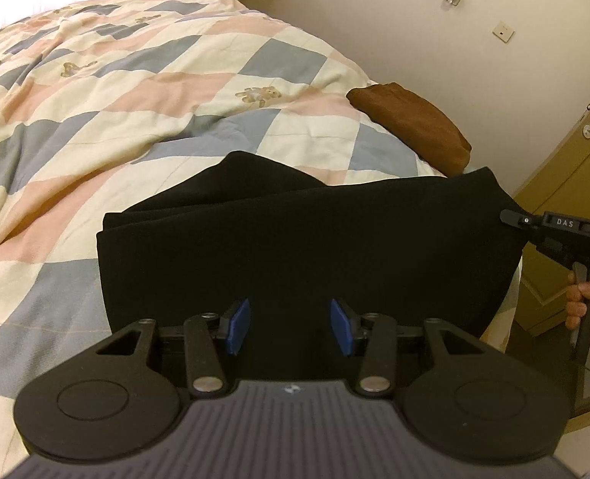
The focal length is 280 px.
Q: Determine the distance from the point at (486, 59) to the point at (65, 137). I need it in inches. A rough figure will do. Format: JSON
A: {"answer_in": 60}
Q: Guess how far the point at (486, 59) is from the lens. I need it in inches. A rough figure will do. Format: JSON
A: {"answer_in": 36}
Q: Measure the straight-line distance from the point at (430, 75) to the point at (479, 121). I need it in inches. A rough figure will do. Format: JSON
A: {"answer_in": 13}
